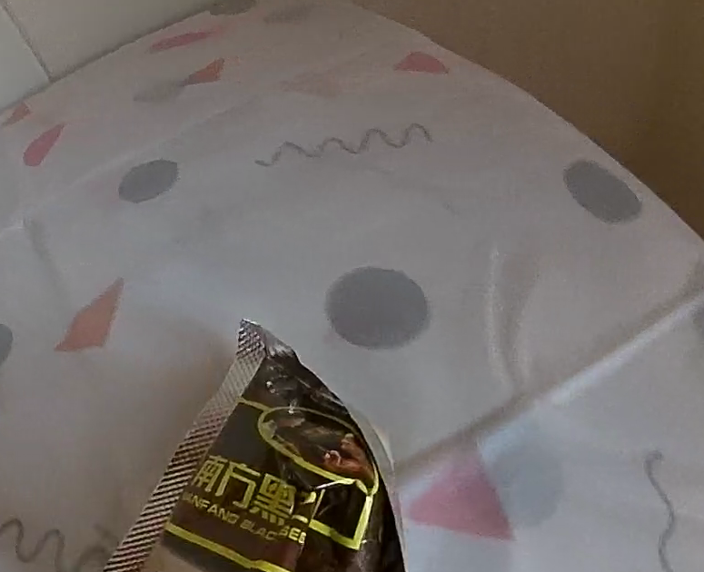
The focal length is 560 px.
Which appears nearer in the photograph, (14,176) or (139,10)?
(14,176)

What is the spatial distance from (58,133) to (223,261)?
0.157 metres

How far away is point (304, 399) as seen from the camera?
125mm

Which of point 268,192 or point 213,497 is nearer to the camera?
point 213,497

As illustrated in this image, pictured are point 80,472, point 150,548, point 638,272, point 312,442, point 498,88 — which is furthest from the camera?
point 498,88

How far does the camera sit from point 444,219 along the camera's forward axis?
0.191 m

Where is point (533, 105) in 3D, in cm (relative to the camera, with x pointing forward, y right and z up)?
(23.5, 8.5, 8.4)

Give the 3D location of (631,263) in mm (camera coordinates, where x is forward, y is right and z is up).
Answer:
(175, 97, 14)

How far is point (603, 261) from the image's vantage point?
176mm

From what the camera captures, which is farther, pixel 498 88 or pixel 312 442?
pixel 498 88

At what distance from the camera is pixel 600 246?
7.08 inches

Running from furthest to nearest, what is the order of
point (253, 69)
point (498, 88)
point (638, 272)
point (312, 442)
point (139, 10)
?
point (139, 10) > point (253, 69) > point (498, 88) > point (638, 272) > point (312, 442)

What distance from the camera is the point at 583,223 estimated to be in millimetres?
187

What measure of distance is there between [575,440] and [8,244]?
231 millimetres

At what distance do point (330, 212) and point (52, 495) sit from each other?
132 millimetres

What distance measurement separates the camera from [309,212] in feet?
0.650

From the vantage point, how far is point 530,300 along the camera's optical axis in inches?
6.57

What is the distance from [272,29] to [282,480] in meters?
0.281

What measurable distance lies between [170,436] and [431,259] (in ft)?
0.323

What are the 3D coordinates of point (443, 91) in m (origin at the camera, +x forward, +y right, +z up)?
(0.244, 0.046, 0.090)

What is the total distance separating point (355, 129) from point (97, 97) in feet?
0.523

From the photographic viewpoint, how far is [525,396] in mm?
147

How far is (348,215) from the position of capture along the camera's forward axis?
0.641 feet
